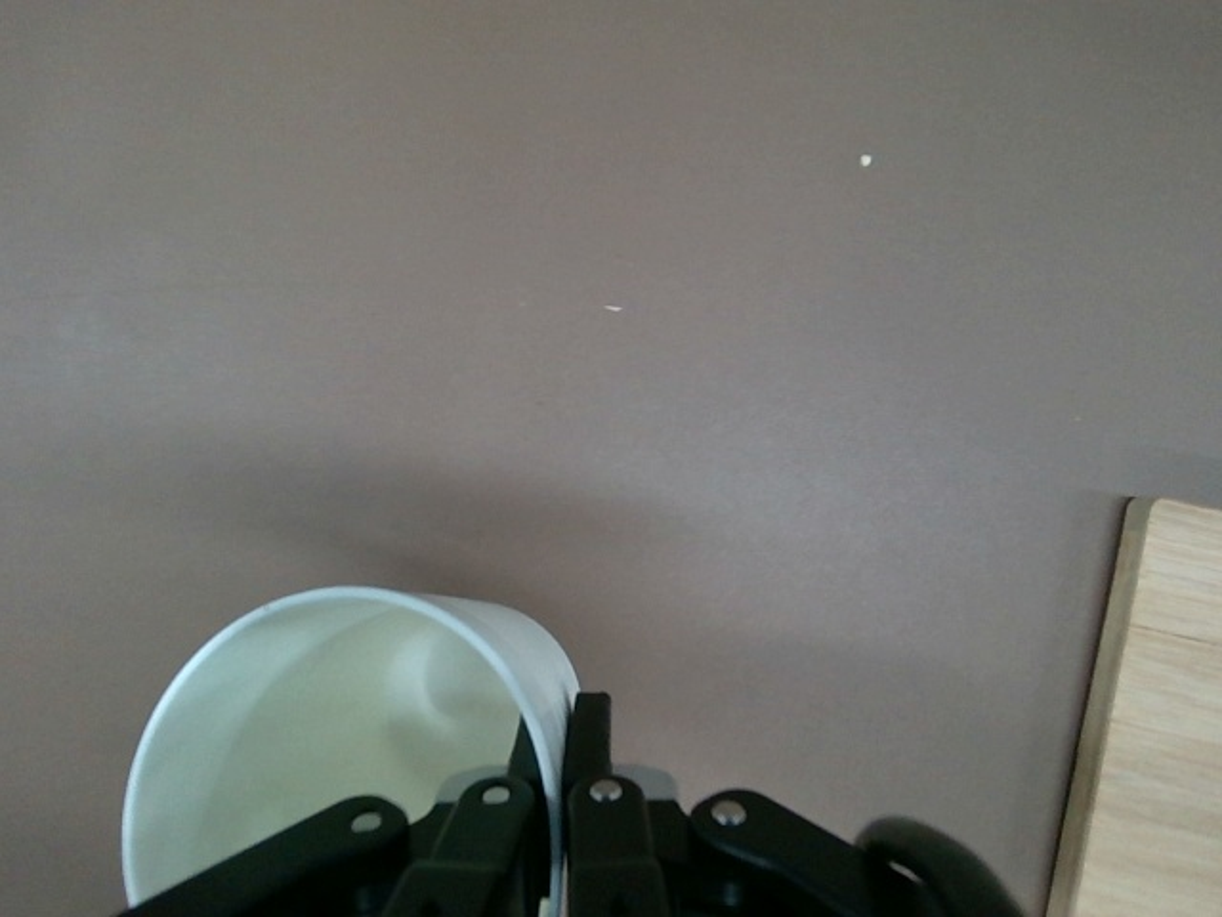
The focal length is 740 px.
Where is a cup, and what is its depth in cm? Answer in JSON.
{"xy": [340, 692], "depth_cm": 18.6}
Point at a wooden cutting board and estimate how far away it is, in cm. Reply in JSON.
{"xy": [1138, 854], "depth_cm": 28.1}
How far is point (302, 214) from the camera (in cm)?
32.0
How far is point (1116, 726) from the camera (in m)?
0.284
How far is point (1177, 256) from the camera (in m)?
0.305
